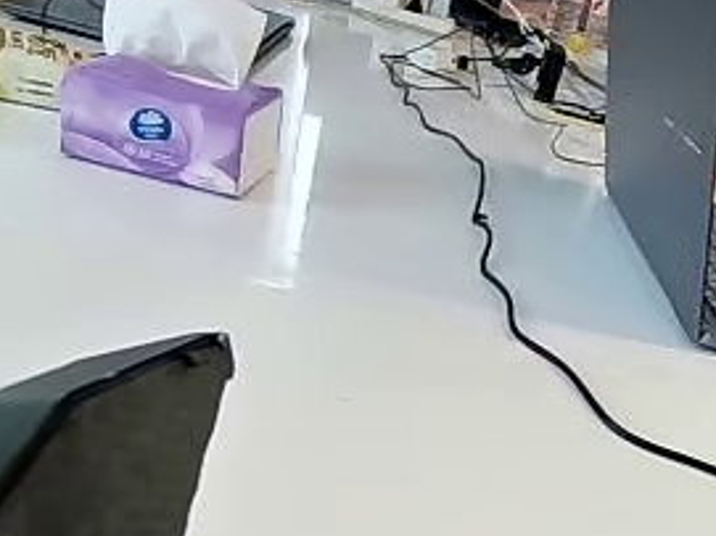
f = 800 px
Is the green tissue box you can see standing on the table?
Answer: Yes, but it's purple, not green.
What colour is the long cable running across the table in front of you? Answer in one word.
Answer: Black
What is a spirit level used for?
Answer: It is used to check whether a surface is perfectly horizontal or vertical.
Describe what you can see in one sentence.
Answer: A tissue box with a tissue sticking out sits on a white table, with a long cable running across it, a grey panel-like object on the right, a dark object at the lower left and a tangle of cables at the back.
Camera distance of the spot seen at 677,135?
Answer: about 19.9 inches
